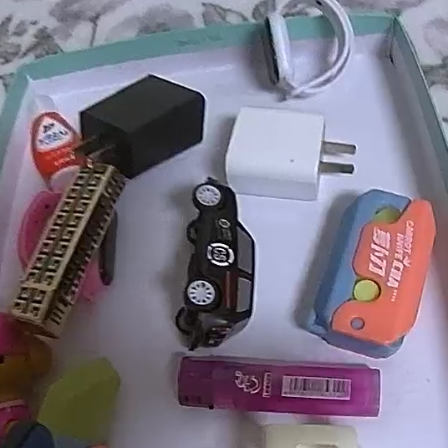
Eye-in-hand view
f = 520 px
Taking its longest dimension, the black toy car measures about 7 centimeters.
Looking at the white charger at pixel <276, 149> and the black toy car, the one further back is the white charger.
